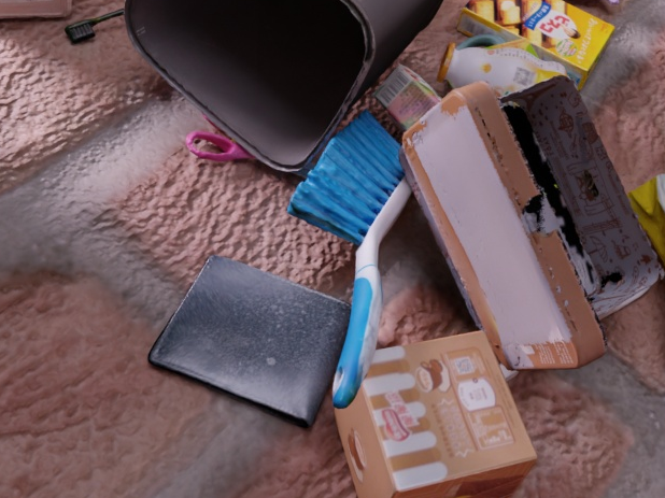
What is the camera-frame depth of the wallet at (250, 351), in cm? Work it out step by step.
Edge pixels: (179, 305), (336, 369)
Physical size across the view: about 11.8 cm
Size in pixels = sqrt((336 - 179)^2 + (369 - 305)^2) = 170 px
Focal length: about 990 px
Depth = focal length * physical size / size in pixels = 990 * 11.8 / 170 = 68.7 cm
